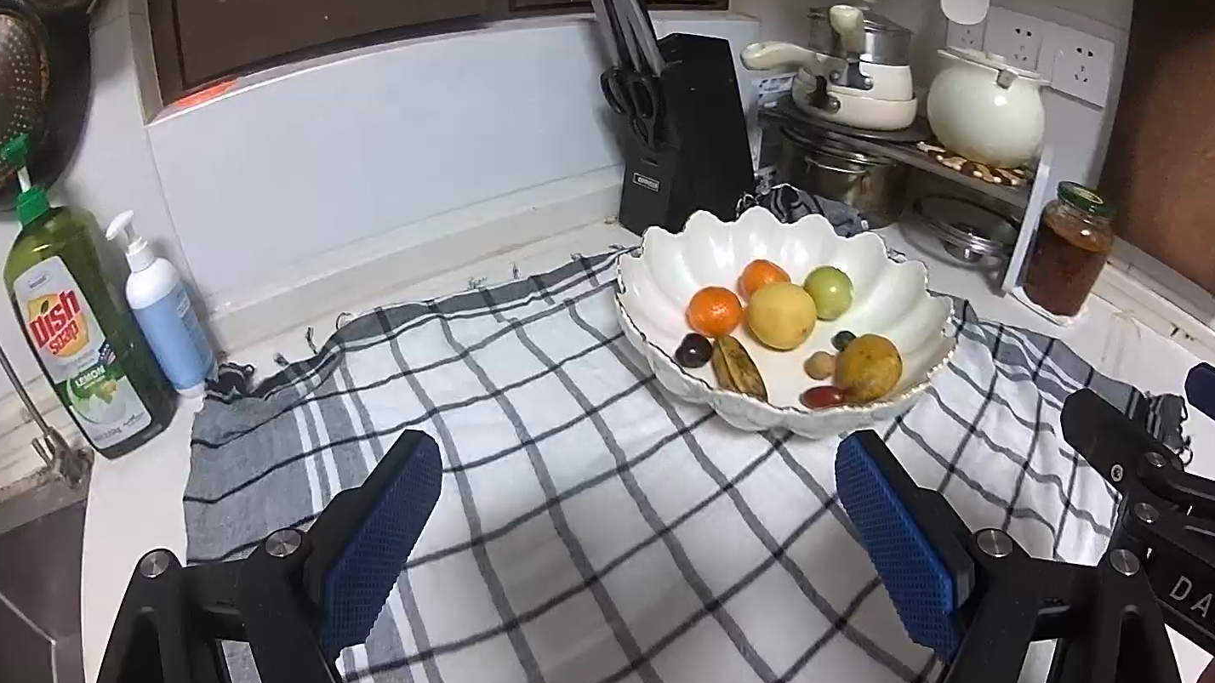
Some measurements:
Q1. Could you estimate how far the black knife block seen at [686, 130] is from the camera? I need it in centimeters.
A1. about 53.6 cm

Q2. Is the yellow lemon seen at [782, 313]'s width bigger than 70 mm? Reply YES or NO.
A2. NO

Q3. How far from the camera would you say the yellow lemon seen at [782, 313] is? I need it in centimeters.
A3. about 40.9 cm

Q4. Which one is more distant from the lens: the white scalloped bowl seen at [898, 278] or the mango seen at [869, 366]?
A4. the white scalloped bowl

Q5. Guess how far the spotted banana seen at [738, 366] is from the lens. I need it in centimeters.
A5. about 37.8 cm

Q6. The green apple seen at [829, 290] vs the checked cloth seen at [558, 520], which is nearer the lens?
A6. the checked cloth

